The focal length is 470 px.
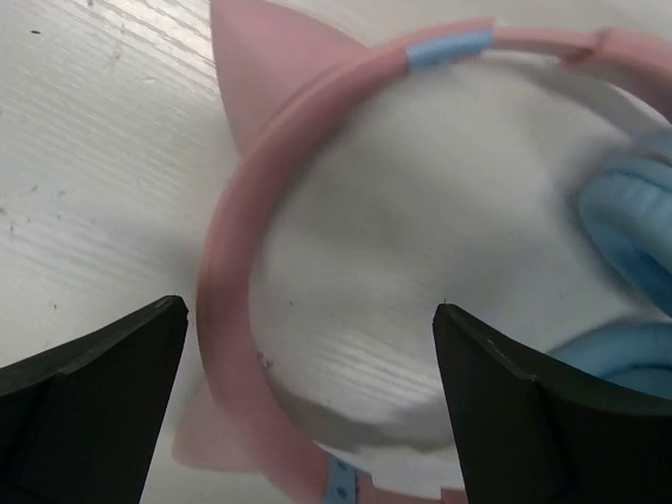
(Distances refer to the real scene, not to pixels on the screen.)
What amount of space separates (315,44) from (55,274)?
117 millimetres

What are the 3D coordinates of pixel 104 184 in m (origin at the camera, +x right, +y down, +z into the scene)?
(-0.077, -0.022, 0.152)

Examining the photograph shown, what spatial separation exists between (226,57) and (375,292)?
0.314ft

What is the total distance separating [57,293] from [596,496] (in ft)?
0.54

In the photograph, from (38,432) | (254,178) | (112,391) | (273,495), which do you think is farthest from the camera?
(273,495)

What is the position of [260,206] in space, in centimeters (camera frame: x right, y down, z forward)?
(-2.5, -1.5, 15.1)

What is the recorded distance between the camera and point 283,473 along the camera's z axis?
16.0cm

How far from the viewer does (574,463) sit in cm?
6.7

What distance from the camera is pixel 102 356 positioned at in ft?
0.32

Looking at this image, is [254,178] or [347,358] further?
[347,358]

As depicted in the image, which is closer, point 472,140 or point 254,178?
point 254,178

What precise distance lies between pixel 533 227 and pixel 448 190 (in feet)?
0.12

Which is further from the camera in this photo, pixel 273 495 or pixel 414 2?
pixel 273 495

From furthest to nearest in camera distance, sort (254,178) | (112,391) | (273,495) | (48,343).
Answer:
(273,495), (48,343), (254,178), (112,391)

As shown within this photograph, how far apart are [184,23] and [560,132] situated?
0.13m

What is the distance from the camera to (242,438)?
0.16 m

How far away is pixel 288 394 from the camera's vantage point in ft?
0.60

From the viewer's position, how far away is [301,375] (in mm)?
181

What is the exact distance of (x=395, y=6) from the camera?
15.0cm

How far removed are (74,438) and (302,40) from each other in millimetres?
124

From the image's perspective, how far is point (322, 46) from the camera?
145 mm

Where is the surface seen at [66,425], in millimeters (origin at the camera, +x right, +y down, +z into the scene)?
(-49, 32, 83)

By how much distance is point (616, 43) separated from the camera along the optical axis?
0.411 feet
